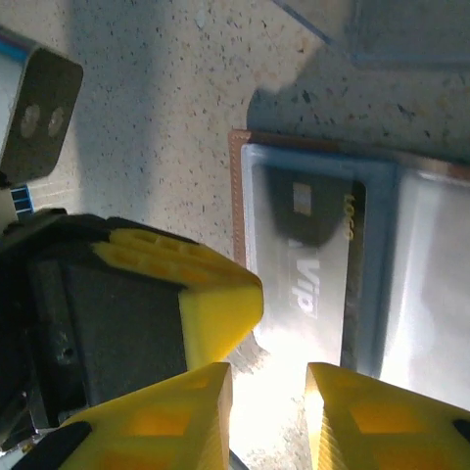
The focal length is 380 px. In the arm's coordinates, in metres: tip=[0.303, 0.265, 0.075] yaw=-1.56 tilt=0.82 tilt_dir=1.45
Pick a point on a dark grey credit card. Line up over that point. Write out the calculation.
Dark grey credit card: pixel (310, 214)
Where the gripper would land: (386, 302)
Gap right in the picture ≈ -0.031 m
Gap up in the picture ≈ 0.024 m
Picture right, in the arm's axes = (cos(yaw), sin(yaw)) = (cos(-1.56), sin(-1.56)) = (0.011, -1.000)
Picture up, in the arm's axes = (-sin(yaw), cos(yaw)) = (1.000, 0.011)
Move = gap right · picture right + gap up · picture up = -0.031 · (0.011, -1.000) + 0.024 · (1.000, 0.011) = (0.024, 0.031) m
New position = tip + move = (0.303, 0.265) + (0.024, 0.031) = (0.327, 0.296) m
Length of the move = √(0.024² + 0.031²) = 0.039 m
Lined up before moving (within 0.02 m)? 0.039 ≥ 0.02, so no
